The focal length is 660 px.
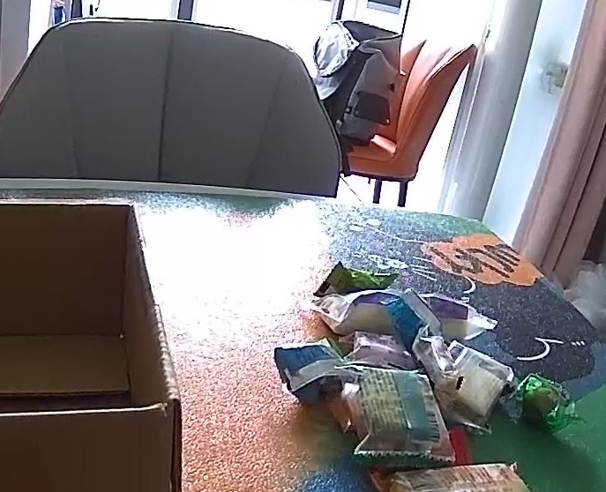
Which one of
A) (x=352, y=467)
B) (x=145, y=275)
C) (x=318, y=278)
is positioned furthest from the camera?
(x=318, y=278)

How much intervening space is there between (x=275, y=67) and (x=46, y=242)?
23.31 inches

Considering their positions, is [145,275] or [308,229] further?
[308,229]

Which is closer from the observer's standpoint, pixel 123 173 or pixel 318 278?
pixel 318 278

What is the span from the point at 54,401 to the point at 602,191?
207.1cm

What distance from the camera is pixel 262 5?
331.8 centimetres

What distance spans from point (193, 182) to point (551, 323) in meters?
0.520

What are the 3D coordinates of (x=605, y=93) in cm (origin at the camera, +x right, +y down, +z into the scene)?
(96.2, -51.5, 190.8)

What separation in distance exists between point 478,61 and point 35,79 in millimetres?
1650

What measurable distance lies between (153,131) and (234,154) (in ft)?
0.382

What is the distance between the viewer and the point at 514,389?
463 millimetres

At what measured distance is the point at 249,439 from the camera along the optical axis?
373 mm

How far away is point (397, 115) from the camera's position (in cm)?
226.3

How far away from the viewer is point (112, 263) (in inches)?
15.87

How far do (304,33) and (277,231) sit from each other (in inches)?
117.75

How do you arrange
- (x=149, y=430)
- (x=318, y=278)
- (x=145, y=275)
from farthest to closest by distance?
(x=318, y=278)
(x=145, y=275)
(x=149, y=430)

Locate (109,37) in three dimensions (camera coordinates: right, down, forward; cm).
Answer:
(-25.6, -29.7, 85.5)

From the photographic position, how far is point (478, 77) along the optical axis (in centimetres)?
210.0

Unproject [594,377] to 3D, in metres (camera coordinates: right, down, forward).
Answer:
(0.261, 0.106, 0.534)

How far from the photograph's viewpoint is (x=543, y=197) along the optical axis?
2077 mm

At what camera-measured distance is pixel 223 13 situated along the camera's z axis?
3289 millimetres

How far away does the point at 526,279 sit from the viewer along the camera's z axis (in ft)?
2.280

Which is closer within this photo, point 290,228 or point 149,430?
point 149,430
